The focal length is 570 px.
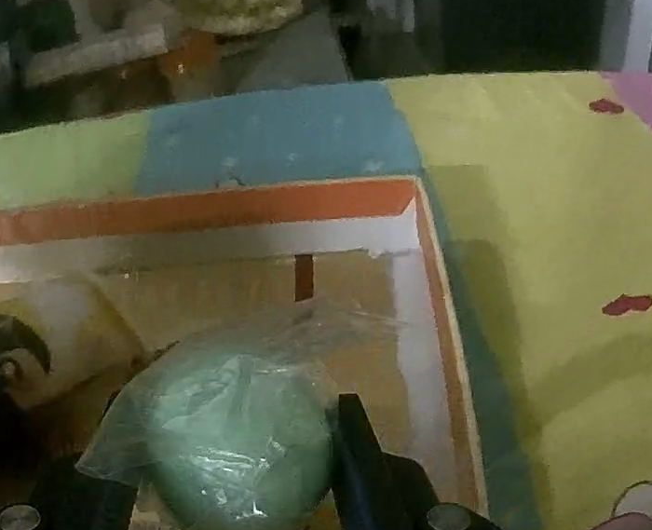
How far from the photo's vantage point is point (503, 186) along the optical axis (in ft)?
0.758

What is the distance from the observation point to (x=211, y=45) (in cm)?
84.2

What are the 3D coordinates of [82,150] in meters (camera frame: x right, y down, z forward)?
(-0.130, -0.062, 0.285)

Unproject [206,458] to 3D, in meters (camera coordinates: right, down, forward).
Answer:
(-0.020, 0.034, 0.096)

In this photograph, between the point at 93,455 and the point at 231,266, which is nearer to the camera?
the point at 93,455

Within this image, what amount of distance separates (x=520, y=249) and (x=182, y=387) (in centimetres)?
14.2

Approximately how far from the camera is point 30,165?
0.281m

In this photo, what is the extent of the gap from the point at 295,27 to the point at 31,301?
102.8 centimetres

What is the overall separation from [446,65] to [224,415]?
72.81 inches

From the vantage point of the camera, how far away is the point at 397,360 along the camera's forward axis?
17.3 centimetres

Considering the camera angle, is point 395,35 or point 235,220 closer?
point 235,220

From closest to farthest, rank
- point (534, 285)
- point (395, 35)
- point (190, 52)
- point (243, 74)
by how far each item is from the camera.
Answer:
point (534, 285) < point (190, 52) < point (243, 74) < point (395, 35)

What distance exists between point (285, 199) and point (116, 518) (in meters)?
0.124

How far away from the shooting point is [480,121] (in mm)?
268

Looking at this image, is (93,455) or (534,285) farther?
(534,285)

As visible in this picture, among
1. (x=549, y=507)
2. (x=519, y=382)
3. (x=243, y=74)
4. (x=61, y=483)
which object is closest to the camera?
(x=61, y=483)

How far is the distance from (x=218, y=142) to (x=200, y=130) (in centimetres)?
1.7

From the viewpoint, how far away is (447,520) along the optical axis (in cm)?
8.1

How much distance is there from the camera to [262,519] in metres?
0.090

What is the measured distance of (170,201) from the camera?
18.7cm

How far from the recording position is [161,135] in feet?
0.936

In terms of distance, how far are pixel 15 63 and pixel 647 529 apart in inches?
40.03

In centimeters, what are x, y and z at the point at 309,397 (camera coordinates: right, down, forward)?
(-0.3, 2.5, 10.6)
